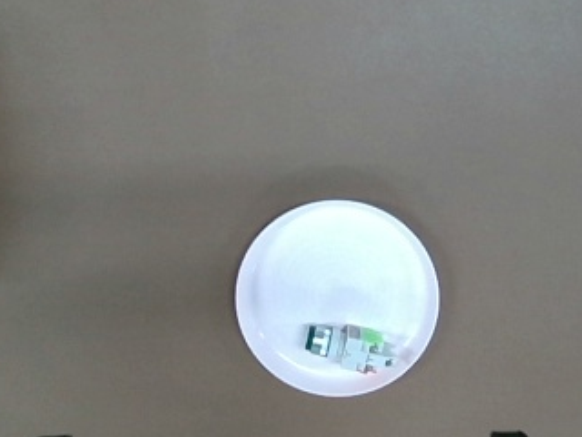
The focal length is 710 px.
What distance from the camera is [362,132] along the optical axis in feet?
2.06

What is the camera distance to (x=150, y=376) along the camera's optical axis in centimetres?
69.0

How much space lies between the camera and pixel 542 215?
24.76 inches

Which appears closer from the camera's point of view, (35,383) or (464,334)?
(464,334)

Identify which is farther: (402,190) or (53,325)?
(53,325)

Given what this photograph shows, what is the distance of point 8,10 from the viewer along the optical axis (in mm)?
634

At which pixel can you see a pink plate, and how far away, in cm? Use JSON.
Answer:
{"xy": [290, 279], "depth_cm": 65.3}

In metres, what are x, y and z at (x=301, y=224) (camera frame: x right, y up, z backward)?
(0.010, -0.005, -0.641)

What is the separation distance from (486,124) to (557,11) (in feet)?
0.38

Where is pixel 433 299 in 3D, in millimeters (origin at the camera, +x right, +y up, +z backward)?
(130, -73, -638)

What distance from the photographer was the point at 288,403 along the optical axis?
68.3 centimetres

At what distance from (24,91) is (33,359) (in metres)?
0.26

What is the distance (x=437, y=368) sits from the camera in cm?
66.5

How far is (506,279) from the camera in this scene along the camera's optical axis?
2.110 ft

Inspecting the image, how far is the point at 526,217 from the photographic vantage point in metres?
0.63

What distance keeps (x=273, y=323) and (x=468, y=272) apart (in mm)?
186

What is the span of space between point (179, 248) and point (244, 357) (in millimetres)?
121

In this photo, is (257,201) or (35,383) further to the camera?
(35,383)
